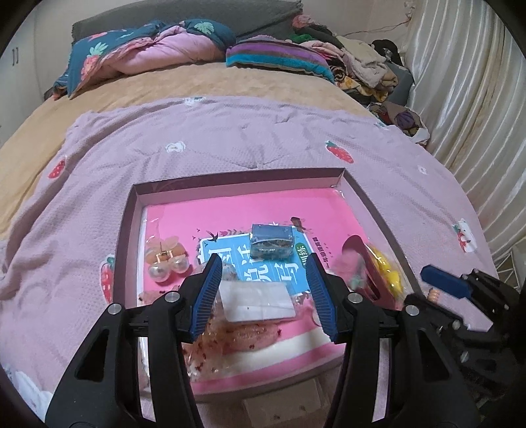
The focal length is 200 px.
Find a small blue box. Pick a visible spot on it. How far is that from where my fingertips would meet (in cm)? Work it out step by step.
Where the fingertips would meet: at (262, 262), depth ≈ 13.1 cm
Small blue box: at (271, 242), depth ≈ 19.7 cm
Forward = object depth - fingertip depth = 19.7 - 13.1 = 6.6 cm
Right of the fingertips ≈ 0.8 cm
Down from the fingertips ≈ -0.3 cm
Distance = √(forward² + right² + down²) = √(6.6² + 0.8² + (-0.3)²) = 6.7 cm
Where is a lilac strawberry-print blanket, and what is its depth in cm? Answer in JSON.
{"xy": [263, 138], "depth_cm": 36.2}
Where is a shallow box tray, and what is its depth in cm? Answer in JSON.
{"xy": [126, 224], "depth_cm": 18.2}
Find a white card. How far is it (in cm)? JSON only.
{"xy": [256, 301], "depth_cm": 15.8}
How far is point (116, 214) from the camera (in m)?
0.209
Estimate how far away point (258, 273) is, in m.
0.199
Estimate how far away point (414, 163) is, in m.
0.430
